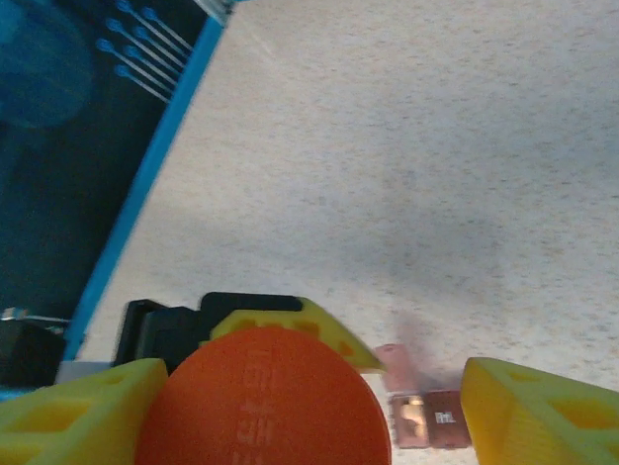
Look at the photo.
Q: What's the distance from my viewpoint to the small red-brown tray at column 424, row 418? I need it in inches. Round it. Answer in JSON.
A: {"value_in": 12}
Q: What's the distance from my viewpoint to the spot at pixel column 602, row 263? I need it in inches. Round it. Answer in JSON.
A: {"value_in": 11}
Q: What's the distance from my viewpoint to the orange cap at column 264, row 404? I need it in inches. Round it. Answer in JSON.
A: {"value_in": 3}
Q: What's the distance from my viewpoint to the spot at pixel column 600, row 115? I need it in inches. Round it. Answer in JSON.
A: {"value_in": 12}
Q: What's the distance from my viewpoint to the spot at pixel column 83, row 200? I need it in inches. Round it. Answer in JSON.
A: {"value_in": 25}
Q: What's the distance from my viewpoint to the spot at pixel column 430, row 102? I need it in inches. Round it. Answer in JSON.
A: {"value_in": 16}
